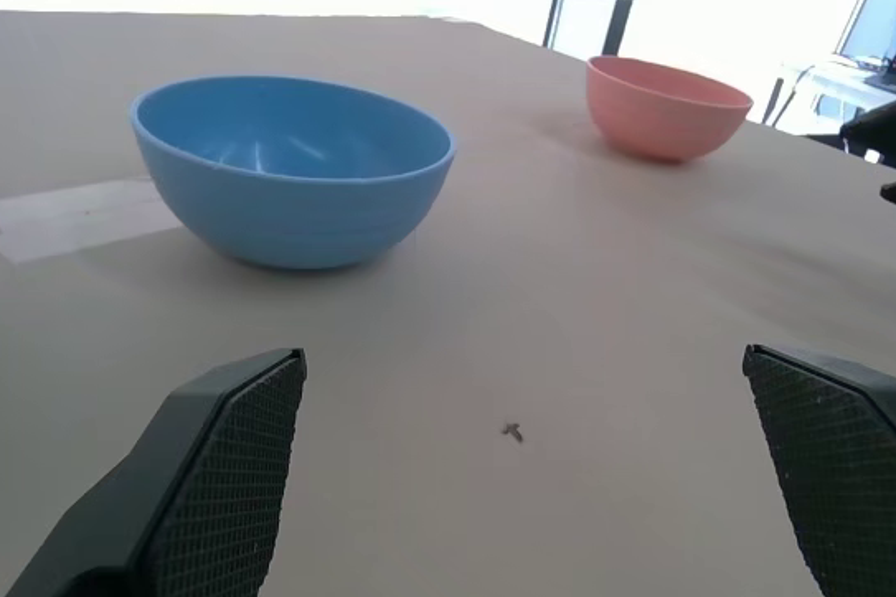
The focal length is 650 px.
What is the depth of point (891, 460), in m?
0.070
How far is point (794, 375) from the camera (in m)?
0.089
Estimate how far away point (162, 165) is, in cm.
24.9
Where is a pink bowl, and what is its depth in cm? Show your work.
Location: (655, 111)
Edges: (588, 96), (736, 129)
Apparent size = √((736 - 588)² + (129 - 96)²) = 152 px
True size ≈ 11.9 cm
Depth = focal length · true size / apparent size = 650 · 11.9 / 152 = 50.9 cm
